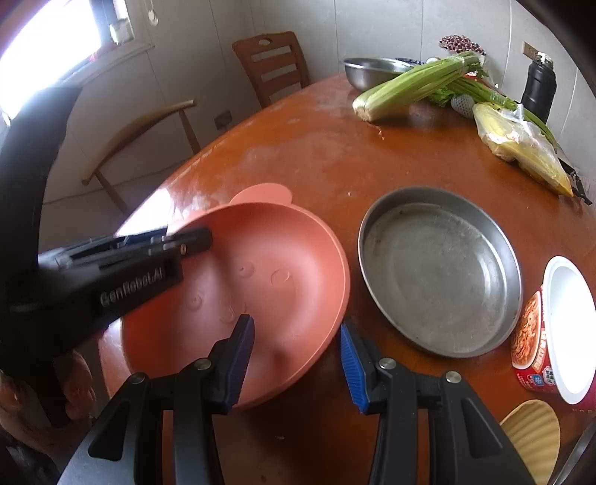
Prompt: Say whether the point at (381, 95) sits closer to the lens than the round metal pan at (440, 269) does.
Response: nope

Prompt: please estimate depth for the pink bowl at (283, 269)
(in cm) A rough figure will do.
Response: ~15 cm

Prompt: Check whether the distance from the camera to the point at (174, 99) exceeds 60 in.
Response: nope

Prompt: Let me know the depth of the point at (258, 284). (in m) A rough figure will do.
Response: ~0.15 m

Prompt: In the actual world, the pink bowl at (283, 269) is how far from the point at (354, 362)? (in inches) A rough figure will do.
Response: ~3 in

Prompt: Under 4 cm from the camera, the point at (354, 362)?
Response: nope

